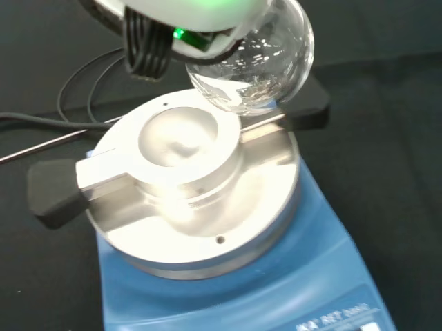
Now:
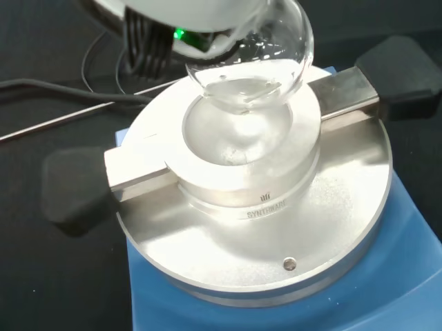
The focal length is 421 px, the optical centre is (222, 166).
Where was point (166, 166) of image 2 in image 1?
[125, 171]
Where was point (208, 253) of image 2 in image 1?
[160, 236]
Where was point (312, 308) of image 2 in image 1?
[243, 277]
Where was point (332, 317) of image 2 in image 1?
[258, 282]
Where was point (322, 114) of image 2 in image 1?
[242, 126]
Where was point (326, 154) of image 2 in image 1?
[248, 159]
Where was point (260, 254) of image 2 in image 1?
[199, 234]
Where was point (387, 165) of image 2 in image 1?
[294, 164]
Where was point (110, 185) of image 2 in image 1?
[80, 187]
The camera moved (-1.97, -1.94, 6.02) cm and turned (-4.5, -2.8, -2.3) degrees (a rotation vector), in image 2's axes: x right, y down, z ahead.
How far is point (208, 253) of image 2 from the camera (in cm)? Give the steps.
Match in image 1: (160, 236)
Lens distortion: small
Without the rotation = (160, 236) rotated by (4.5, 2.8, 2.3) degrees = (179, 200)
Shift in y = 200 − 253 = -53 px
Pixels from centre = 200 − 166 = 34 px
Depth = (focal length × move down − pixels from centre × move ahead) ÷ shift = (421 × (-1.94) − 34 × 6.02) ÷ (-53) = (-816.74 − 204.68) ÷ (-53) = -1021.42 ÷ (-53) = 19.3 cm
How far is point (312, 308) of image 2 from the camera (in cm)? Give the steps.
Match in image 1: (243, 277)
Lens distortion: small
Without the rotation = (243, 277) rotated by (4.5, 2.8, 2.3) degrees = (259, 244)
Shift in y = 244 − 308 = -64 px
Pixels from centre = 244 − 166 = 78 px
Depth = (focal length × move down − pixels from centre × move ahead) ÷ shift = (421 × (-1.94) − 78 × 6.02) ÷ (-64) = (-816.74 − 469.56) ÷ (-64) = -1286.3 ÷ (-64) = 20.1 cm
